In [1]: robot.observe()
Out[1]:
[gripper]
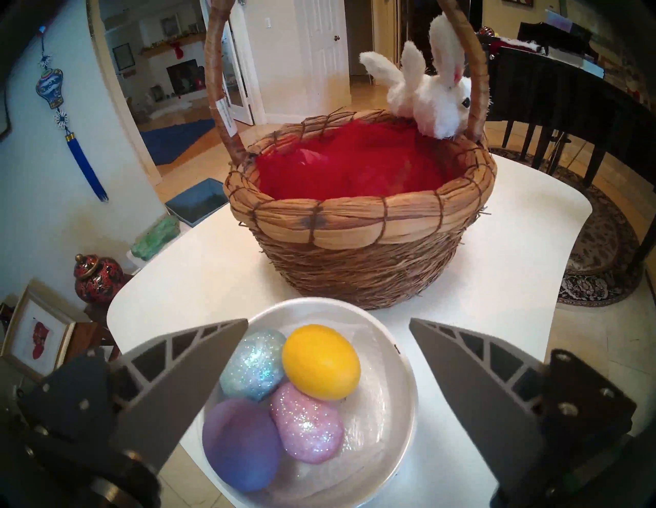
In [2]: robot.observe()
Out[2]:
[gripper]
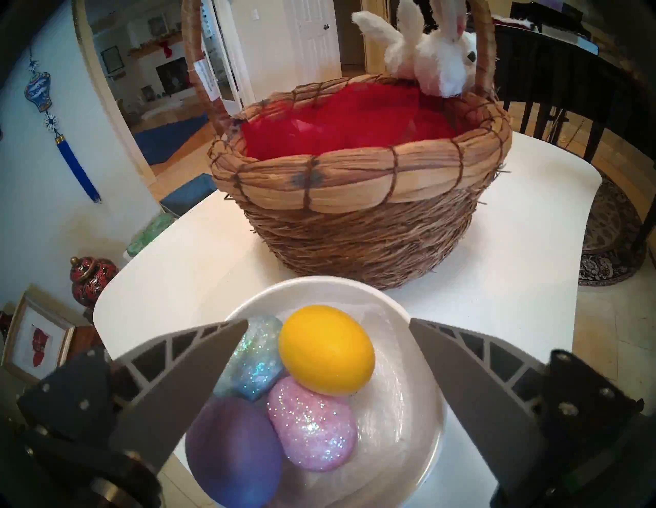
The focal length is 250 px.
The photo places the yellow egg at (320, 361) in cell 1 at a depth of 13.4 centimetres.
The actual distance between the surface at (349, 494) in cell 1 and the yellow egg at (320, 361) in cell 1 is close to 7.2 centimetres.
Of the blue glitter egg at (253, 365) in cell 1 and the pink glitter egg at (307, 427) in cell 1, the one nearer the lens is the pink glitter egg.
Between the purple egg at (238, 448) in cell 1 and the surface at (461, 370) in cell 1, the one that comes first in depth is the surface at (461, 370) in cell 1.
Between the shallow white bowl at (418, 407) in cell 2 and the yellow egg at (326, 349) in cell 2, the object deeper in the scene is the shallow white bowl.
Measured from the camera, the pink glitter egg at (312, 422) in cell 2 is 10.8 centimetres away.
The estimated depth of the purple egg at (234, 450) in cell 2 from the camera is 8.8 centimetres.
